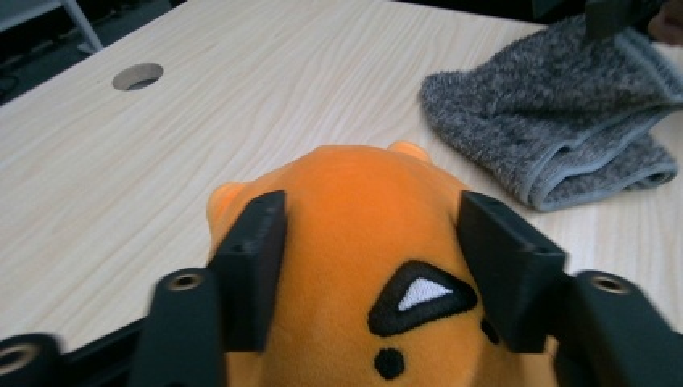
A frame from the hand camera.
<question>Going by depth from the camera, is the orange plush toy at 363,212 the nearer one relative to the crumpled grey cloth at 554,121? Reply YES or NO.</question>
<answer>YES</answer>
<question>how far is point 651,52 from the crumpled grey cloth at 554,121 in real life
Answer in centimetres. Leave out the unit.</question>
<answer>6.1</answer>
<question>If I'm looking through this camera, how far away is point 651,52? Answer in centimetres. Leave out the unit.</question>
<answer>20.9</answer>
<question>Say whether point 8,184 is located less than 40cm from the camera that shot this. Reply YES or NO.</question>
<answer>YES</answer>
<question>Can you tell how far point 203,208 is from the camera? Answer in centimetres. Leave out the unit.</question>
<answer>23.7</answer>
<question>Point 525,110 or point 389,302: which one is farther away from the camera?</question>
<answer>point 525,110</answer>
